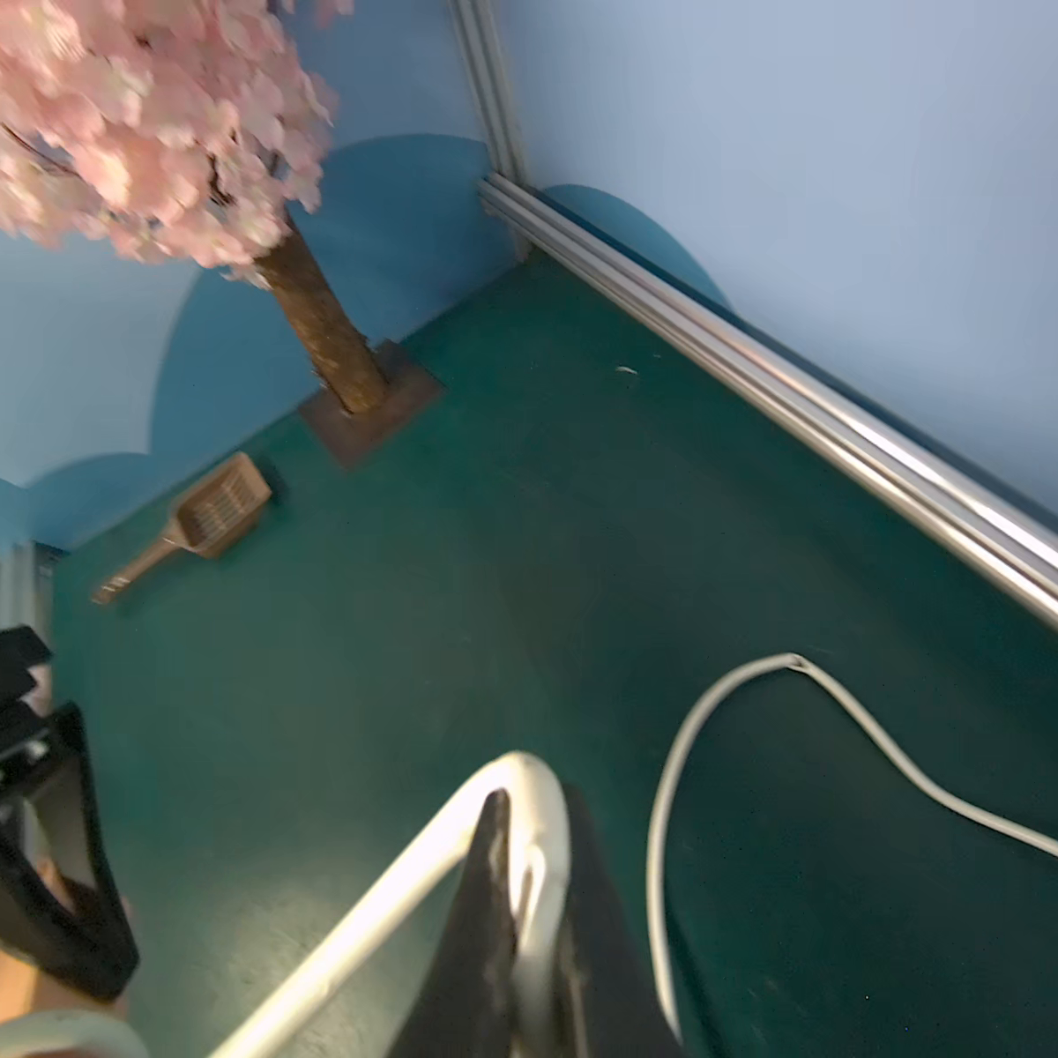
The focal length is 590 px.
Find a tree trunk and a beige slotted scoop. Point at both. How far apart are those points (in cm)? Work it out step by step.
Tree trunk: at (339, 350), depth ≈ 64.0 cm
Beige slotted scoop: at (215, 512), depth ≈ 67.4 cm
Offset in the image plane ≈ 22.3 cm
Depth offset = 67.4 - 64.0 = 3.4 cm
Total distance = √(offset in the image plane² + depth offset²) = √(22.3² + 3.4²) = 22.6 cm
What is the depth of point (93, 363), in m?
0.66
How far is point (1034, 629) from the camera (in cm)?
40.6
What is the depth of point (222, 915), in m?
0.44
